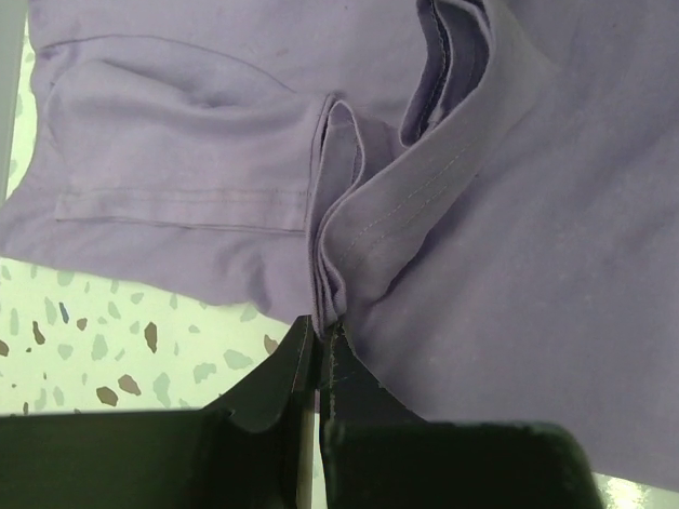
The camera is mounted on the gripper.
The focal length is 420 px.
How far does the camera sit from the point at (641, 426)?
In camera coordinates, the point at (641, 426) has a depth of 16.6 centimetres.
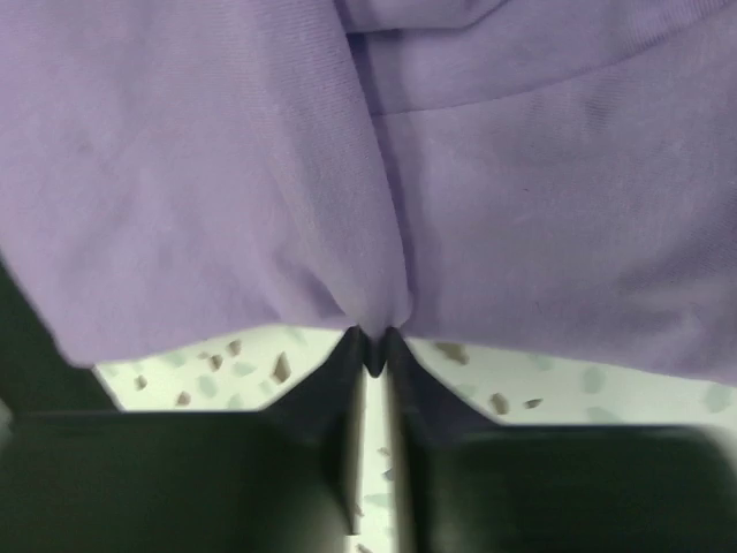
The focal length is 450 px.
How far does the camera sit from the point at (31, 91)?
In camera coordinates, the point at (31, 91) has a depth of 15.8 centimetres.
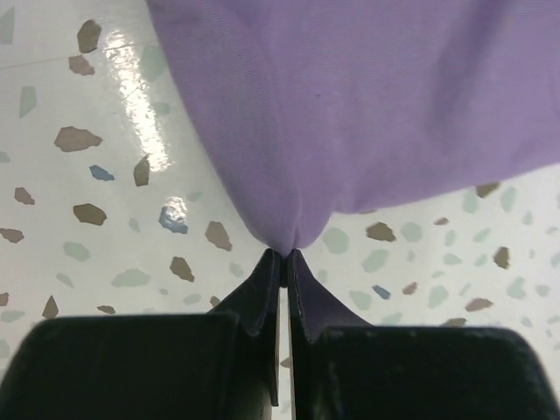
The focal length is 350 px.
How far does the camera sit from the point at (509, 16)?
In camera coordinates, the point at (509, 16) has a depth of 15.5 centimetres.
